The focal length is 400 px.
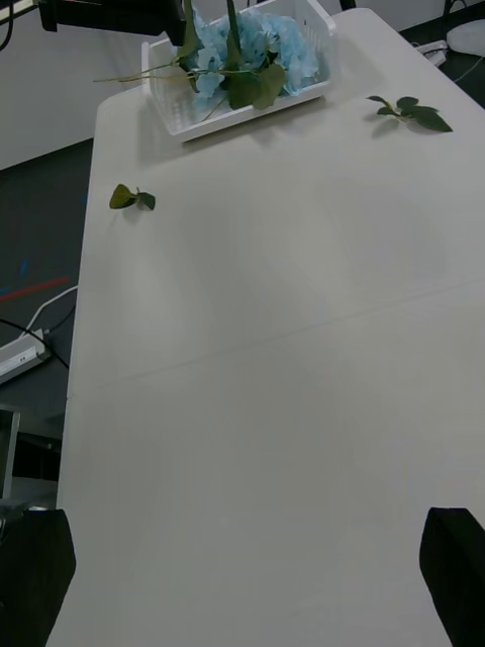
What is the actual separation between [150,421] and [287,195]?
41.6 centimetres

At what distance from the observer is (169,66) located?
902mm

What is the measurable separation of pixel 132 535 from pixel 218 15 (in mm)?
2542

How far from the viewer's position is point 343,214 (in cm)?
59.7

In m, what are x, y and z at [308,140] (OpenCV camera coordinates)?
(0.130, -0.338, 0.723)

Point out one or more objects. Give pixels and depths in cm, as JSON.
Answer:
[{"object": "blue flowers", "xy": [253, 44], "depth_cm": 75.1}]

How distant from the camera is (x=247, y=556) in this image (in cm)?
37.8

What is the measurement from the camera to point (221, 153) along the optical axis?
2.531 feet

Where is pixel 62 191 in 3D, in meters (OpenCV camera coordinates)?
(-1.027, -0.782, 2.312)

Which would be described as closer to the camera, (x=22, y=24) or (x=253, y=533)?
(x=253, y=533)

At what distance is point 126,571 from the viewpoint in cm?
39.7

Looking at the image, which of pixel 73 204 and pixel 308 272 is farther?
pixel 73 204

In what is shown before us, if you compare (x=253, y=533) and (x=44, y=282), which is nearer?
(x=253, y=533)

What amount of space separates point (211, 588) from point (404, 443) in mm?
234

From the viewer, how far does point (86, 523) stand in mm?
435

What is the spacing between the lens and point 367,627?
0.33m

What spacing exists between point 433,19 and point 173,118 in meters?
2.46

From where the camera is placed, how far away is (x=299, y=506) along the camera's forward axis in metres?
0.39
